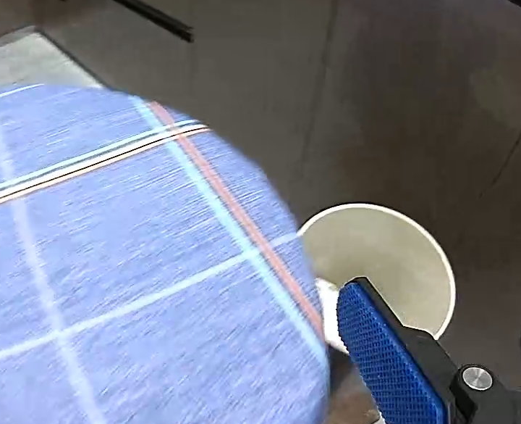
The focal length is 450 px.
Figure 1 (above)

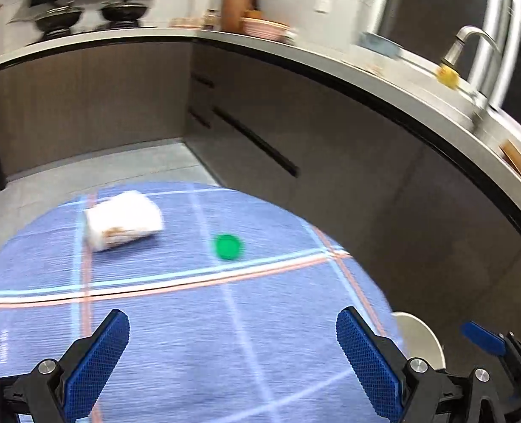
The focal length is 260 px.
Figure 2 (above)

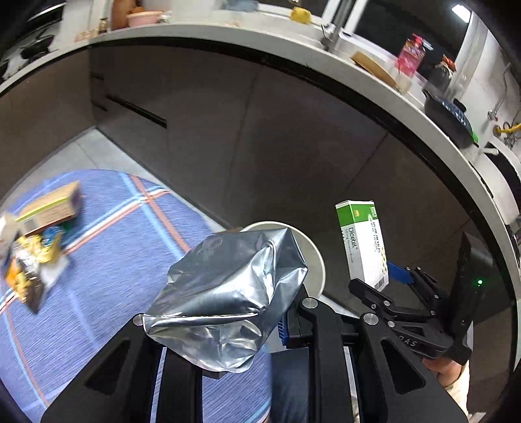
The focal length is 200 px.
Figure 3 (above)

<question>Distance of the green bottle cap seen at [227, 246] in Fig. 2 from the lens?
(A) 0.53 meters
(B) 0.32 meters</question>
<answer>(B)</answer>
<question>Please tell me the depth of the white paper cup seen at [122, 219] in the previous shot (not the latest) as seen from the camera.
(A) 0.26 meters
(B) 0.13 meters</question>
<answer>(A)</answer>
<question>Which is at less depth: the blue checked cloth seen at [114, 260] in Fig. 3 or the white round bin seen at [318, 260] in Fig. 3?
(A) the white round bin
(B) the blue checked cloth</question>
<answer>(B)</answer>
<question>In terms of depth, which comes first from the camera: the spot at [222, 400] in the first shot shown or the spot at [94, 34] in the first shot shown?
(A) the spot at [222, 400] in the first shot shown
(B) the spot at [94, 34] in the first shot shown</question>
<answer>(A)</answer>
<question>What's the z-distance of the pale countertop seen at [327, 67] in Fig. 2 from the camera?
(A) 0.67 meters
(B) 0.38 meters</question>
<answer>(A)</answer>
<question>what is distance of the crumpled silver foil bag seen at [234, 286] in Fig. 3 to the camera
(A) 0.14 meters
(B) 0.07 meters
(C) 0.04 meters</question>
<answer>(B)</answer>
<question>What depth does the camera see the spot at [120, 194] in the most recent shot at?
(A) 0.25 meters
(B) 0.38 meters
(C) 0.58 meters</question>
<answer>(A)</answer>
